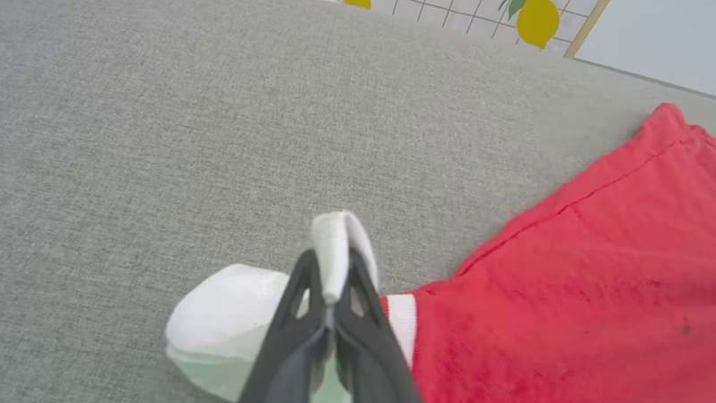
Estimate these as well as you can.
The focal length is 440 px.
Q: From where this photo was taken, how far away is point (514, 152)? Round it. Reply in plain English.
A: Point (514, 152) is at a depth of 25 cm.
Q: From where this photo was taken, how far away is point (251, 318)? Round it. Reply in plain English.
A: Point (251, 318) is at a depth of 13 cm.
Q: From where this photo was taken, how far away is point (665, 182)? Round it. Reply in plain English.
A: Point (665, 182) is at a depth of 26 cm.
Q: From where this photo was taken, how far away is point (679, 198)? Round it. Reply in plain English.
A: Point (679, 198) is at a depth of 25 cm.
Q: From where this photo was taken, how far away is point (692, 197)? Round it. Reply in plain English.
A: Point (692, 197) is at a depth of 25 cm.
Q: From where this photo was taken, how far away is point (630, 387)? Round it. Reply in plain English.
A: Point (630, 387) is at a depth of 16 cm.
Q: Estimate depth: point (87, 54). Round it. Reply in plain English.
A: Point (87, 54) sits 24 cm from the camera.
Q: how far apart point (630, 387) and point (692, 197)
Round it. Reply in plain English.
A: Point (630, 387) and point (692, 197) sit about 14 cm from each other.
